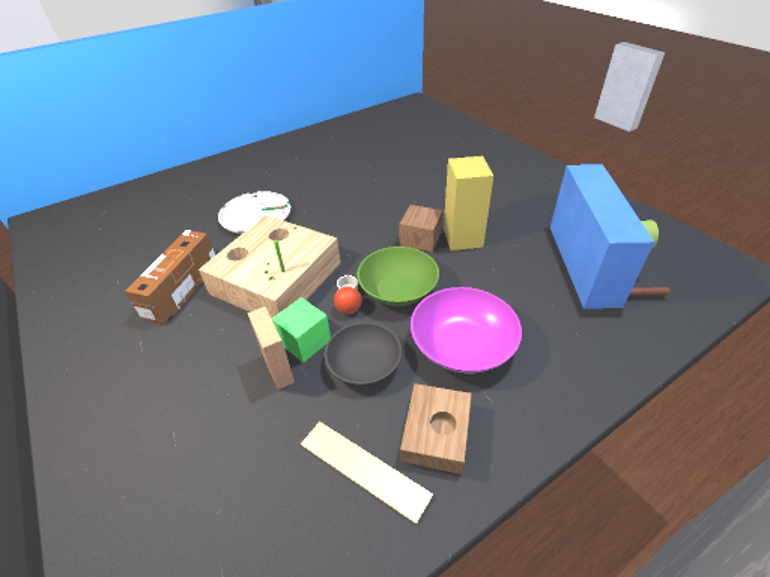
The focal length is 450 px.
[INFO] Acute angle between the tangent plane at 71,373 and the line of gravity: 90°
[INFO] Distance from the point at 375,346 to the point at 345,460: 16.0 centimetres
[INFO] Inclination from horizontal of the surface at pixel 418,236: 89°
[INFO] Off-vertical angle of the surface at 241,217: 90°
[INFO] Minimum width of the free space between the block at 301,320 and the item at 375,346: 1.2 centimetres
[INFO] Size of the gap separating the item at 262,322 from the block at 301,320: 0.6 centimetres
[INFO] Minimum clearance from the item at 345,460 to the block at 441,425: 1.2 centimetres
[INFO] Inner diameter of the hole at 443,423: 2.9 centimetres
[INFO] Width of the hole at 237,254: 3.2 centimetres
